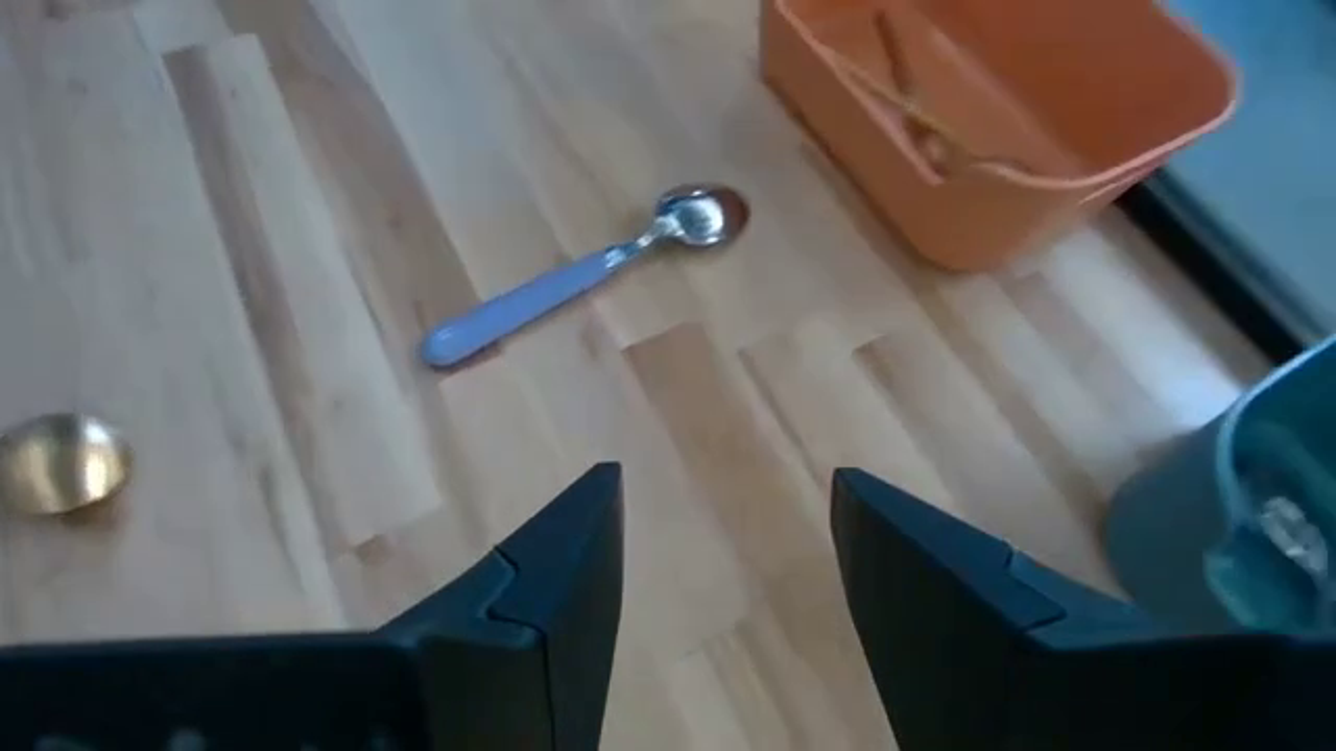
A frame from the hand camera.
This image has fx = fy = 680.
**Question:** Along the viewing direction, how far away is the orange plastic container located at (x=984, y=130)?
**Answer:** 36.3 cm

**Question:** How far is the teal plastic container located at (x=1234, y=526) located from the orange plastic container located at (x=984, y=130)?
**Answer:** 24.1 cm

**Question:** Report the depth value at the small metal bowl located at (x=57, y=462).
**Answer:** 23.8 cm

